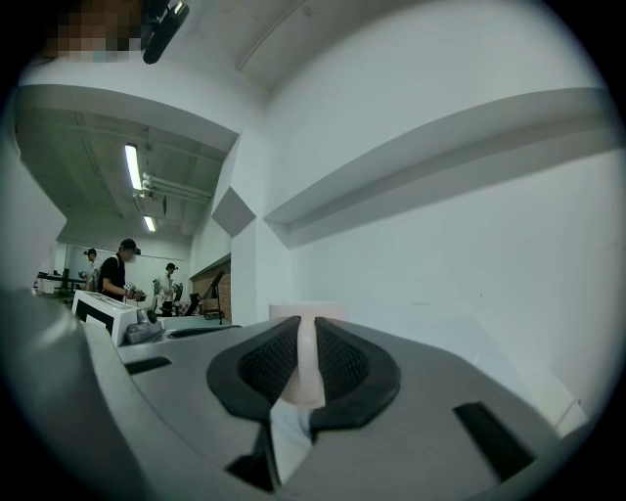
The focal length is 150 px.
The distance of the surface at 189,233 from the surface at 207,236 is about 298 cm.
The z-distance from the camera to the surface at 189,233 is 394 cm.
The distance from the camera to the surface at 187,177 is 225 cm.
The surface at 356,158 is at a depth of 39 cm.
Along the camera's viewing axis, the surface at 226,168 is 84 cm out.
